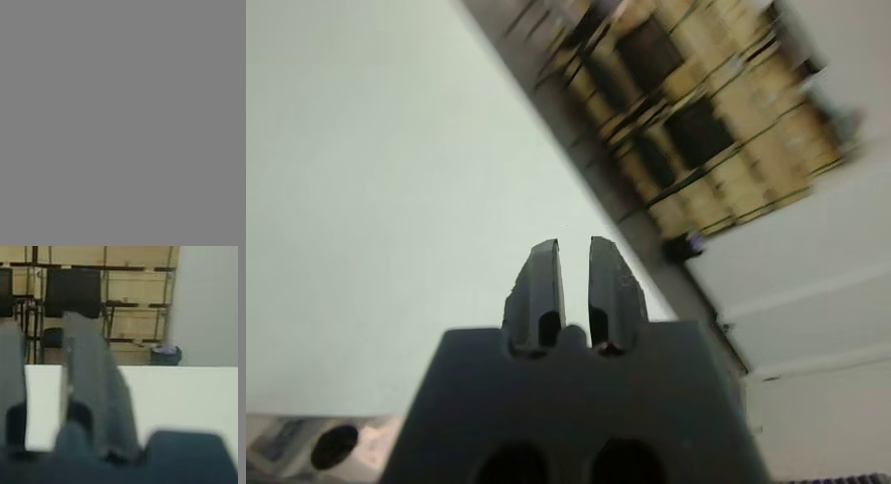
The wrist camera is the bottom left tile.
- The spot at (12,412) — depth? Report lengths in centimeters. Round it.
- approximately 7 cm
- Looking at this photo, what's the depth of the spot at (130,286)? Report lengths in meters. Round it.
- approximately 2.87 m
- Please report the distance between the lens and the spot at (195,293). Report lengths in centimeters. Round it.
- approximately 270 cm
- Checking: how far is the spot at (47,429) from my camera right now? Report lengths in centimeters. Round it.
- approximately 42 cm
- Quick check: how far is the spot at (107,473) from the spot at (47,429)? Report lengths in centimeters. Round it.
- approximately 38 cm
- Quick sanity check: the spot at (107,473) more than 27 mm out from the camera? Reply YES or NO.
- YES
